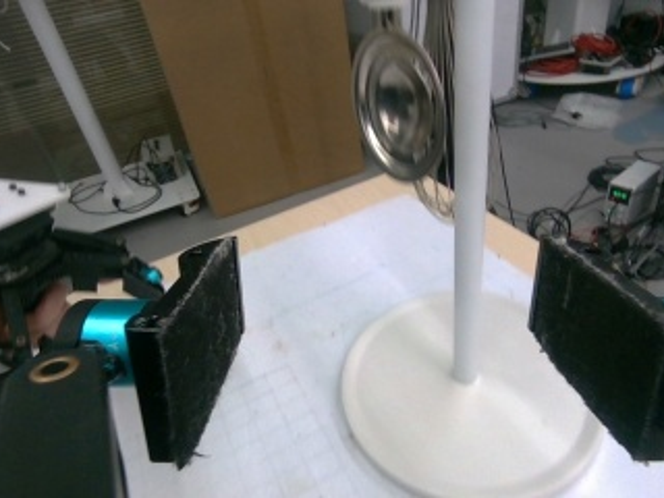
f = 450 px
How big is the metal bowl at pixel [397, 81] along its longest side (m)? 0.069 m
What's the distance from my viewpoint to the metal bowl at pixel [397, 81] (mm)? 215 mm
